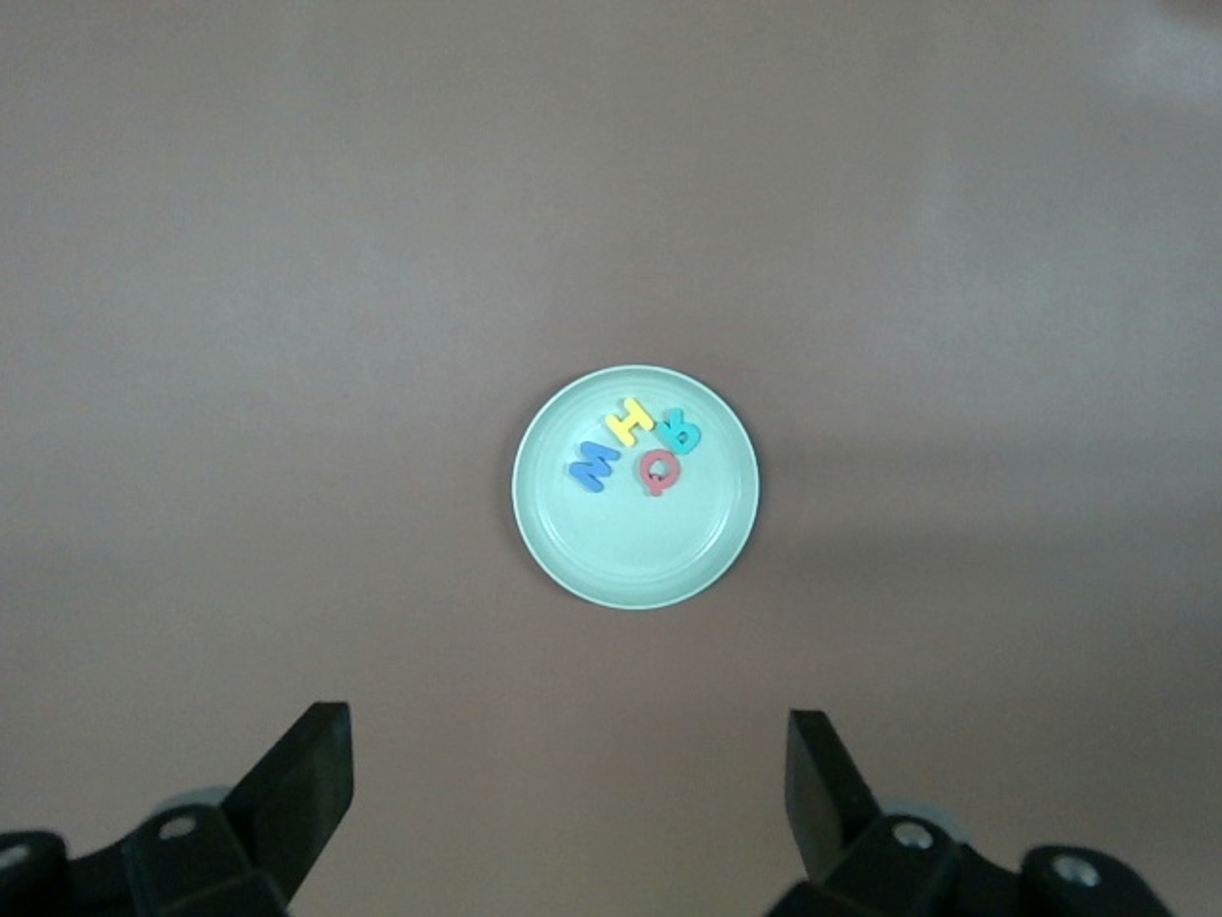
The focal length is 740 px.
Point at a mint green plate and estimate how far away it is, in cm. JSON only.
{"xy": [621, 545], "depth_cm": 62.5}
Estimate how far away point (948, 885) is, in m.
0.096
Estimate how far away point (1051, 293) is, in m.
0.614
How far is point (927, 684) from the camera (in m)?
0.653
